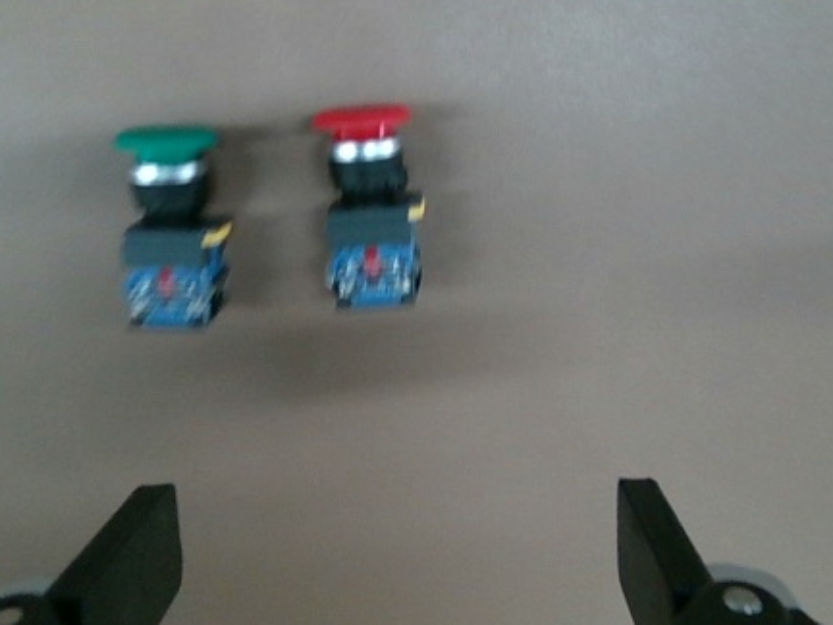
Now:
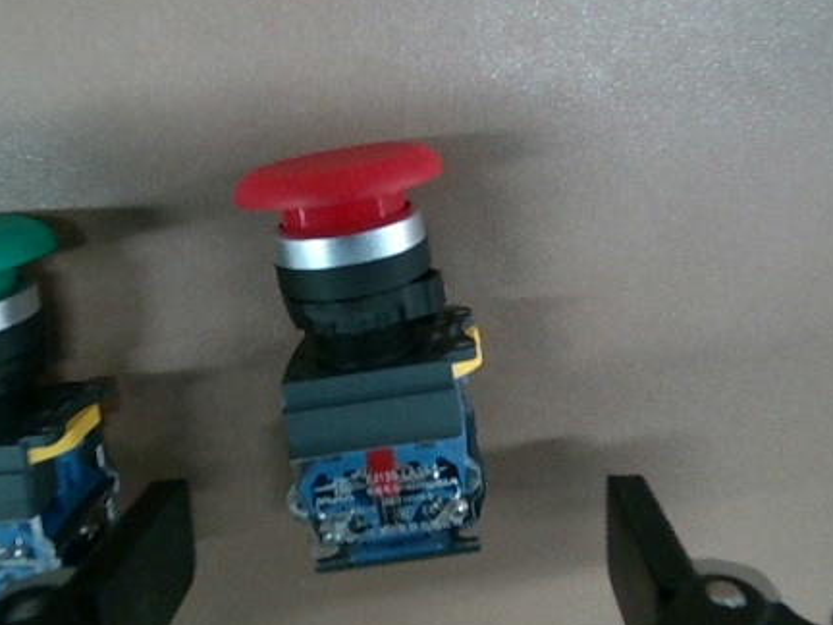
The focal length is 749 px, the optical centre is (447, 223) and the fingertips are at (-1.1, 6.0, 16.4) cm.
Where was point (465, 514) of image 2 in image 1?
[410, 283]
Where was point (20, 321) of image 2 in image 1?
[197, 176]
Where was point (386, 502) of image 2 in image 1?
[372, 274]
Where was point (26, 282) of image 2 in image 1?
[202, 158]
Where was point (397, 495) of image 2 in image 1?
[377, 270]
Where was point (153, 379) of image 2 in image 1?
[255, 218]
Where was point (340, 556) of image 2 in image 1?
[347, 300]
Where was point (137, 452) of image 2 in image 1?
[243, 256]
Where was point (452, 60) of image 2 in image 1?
[422, 66]
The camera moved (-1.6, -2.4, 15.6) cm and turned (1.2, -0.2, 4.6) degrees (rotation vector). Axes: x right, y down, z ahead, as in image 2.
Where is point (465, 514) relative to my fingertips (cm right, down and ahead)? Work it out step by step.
Match in image 1: (410, 283)
Lens distortion: small
With the camera's turn undone = (410, 283) rotated by (-1.2, 0.2, -4.6) degrees = (418, 301)
Parallax in y = 301 - 514 = -213 px
Pixels from centre = 301 - 223 = 78 px
Depth = (focal length * move down - pixels from centre * move ahead) / parallax = (749 * (-2.4) - 78 * 15.6) / (-213) = (-1797.6 - 1216.8) / (-213) = -3014.4 / (-213) = 14.2 cm
Right of the camera = (x - centre x) * depth / focal length = (465 - 447) * 14.2 / 749 = 0.3 cm
Down from the camera = (y - centre y) * depth / focal length = (514 - 223) * 14.2 / 749 = 5.5 cm
From the fingertips = (right, down, depth) - fingertips = (0.3, 5.5, 14.2) - (-1.1, 6.0, 16.4) = (1.4, -0.5, -2.2) cm
Between the fingers? yes
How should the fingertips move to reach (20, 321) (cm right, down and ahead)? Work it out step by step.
Match in image 1: (197, 176)
Lens distortion: small
With the camera's turn undone = (197, 176) rotated by (-1.2, 0.2, -4.6) degrees = (198, 212)
Parallax in x = 198 - 20 = 178 px
Pixels from centre = 198 - 447 = -249 px
Depth = (focal length * move right - pixels from centre * move ahead) / parallax = (749 * (-1.6) - (-249) * 15.6) / 178 = (-1198.4 - (-3884.4)) / 178 = 2686 / 178 = 15.1 cm
Right of the camera = (x - centre x) * depth / focal length = (20 - 447) * 15.1 / 749 = -8.6 cm
Down from the camera = (y - centre y) * depth / focal length = (321 - 223) * 15.1 / 749 = 2.0 cm
From the fingertips = (right, down, depth) - fingertips = (-8.6, 2.0, 15.1) - (-1.1, 6.0, 16.4) = (-7.5, -4.0, -1.3) cm
Between the fingers? no
